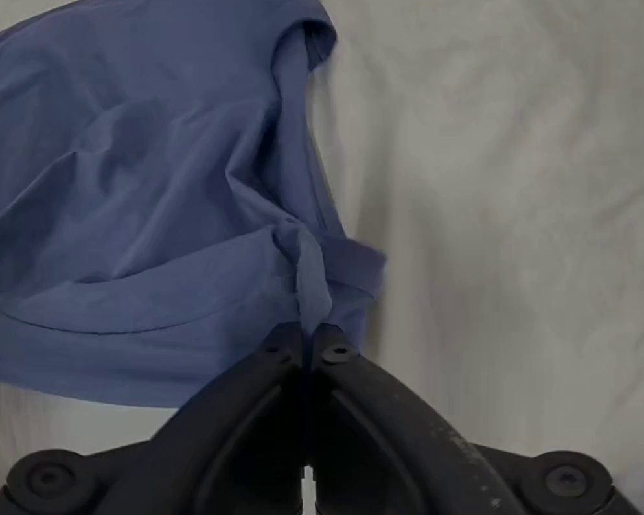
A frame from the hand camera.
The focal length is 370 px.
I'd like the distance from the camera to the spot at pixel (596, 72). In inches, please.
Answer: Depth: 7.9 in.
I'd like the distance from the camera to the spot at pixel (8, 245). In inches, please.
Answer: Depth: 7.2 in.
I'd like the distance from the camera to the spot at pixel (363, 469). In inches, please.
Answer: Depth: 2.9 in.
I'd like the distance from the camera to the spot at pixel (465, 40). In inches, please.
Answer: Depth: 8.9 in.
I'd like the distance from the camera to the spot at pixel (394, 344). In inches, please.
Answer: Depth: 6.4 in.
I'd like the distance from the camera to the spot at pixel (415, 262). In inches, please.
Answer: Depth: 6.9 in.
